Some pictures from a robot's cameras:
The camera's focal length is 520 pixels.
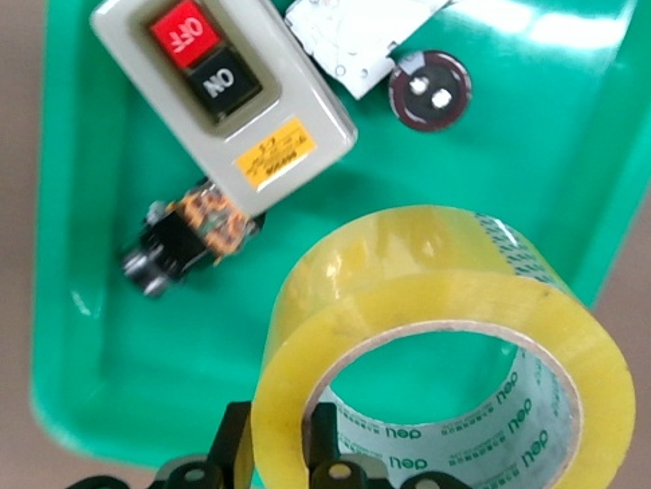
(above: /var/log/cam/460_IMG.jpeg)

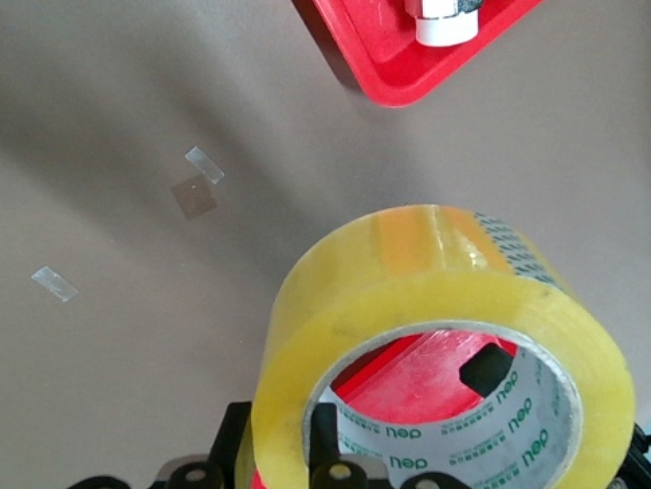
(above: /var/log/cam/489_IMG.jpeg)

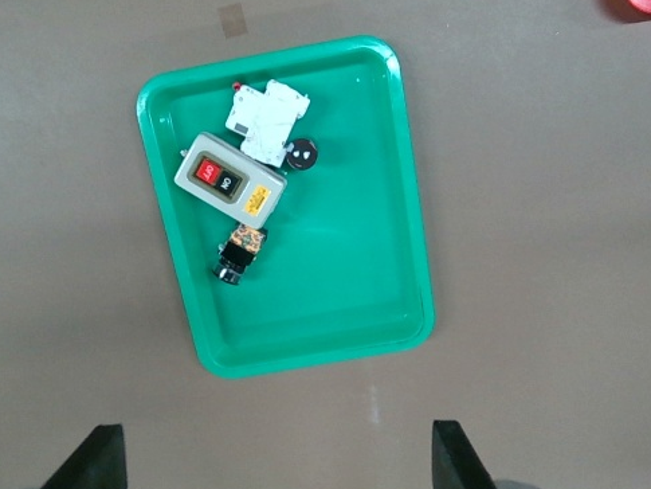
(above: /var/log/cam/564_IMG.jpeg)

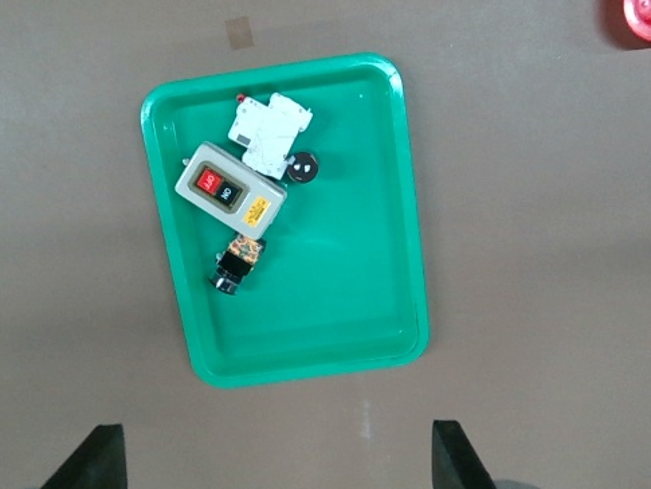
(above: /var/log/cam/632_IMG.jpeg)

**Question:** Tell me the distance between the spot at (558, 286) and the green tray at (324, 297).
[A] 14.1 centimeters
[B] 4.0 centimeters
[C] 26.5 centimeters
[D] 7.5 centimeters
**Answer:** C

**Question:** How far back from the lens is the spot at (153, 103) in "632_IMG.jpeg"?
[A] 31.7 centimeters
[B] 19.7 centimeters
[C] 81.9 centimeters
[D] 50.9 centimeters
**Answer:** D

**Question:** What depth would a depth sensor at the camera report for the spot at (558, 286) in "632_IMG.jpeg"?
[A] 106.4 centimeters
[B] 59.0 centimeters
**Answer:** B

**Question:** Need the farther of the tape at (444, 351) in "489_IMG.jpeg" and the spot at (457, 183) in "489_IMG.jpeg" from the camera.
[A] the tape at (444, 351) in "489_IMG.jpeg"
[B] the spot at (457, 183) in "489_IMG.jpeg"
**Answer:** A

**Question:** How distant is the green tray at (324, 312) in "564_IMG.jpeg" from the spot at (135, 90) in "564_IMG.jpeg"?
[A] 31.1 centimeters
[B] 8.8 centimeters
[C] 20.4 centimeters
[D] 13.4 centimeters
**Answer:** A

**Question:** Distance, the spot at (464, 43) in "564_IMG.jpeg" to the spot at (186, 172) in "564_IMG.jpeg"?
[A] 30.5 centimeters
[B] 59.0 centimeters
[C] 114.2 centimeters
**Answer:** A

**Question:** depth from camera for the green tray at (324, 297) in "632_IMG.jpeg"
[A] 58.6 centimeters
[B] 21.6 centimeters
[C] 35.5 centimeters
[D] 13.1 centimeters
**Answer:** A

